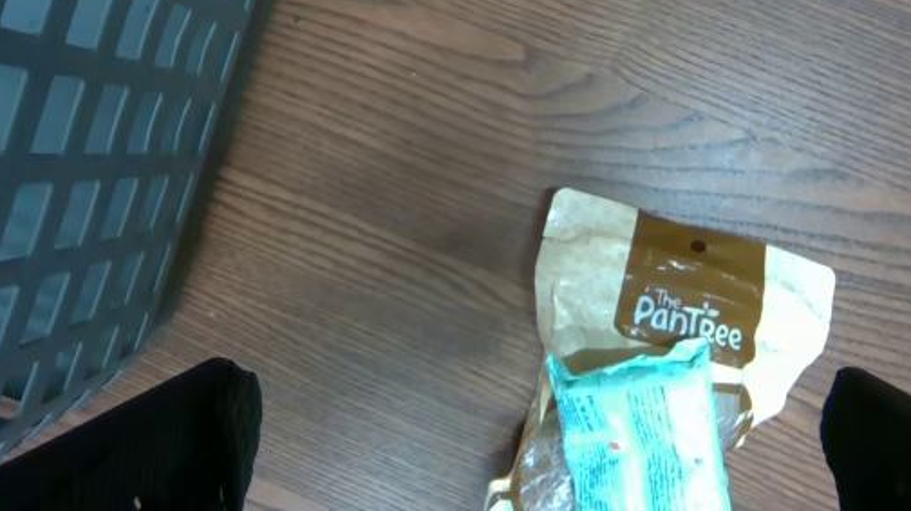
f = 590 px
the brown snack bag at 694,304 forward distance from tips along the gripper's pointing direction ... 15.8 cm
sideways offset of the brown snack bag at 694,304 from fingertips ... right by 7.8 cm
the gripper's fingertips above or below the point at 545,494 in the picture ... above
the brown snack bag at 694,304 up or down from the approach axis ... down
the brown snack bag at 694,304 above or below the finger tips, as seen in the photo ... above
